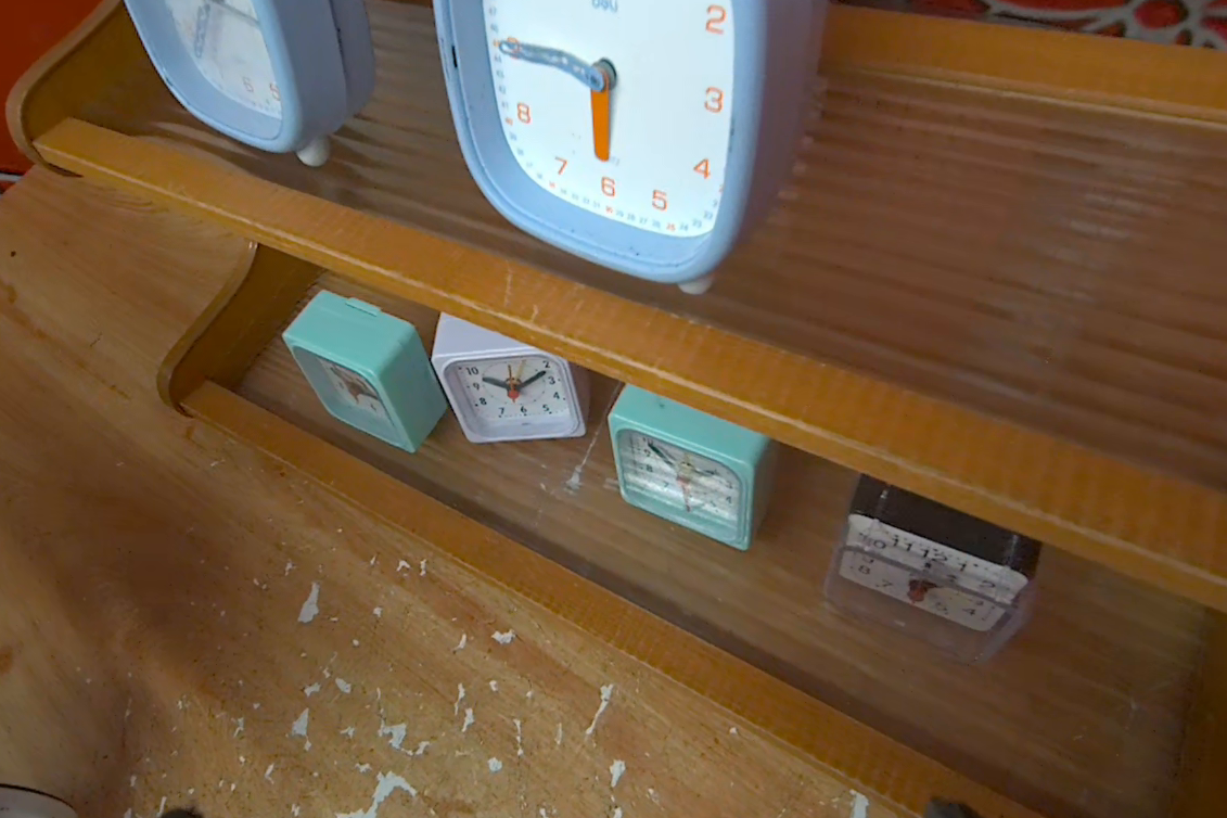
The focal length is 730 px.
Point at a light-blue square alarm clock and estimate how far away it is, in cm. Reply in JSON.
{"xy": [357, 350], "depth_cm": 32.7}
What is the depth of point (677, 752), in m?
0.295
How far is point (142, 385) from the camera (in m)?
0.462
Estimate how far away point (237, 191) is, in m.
0.263
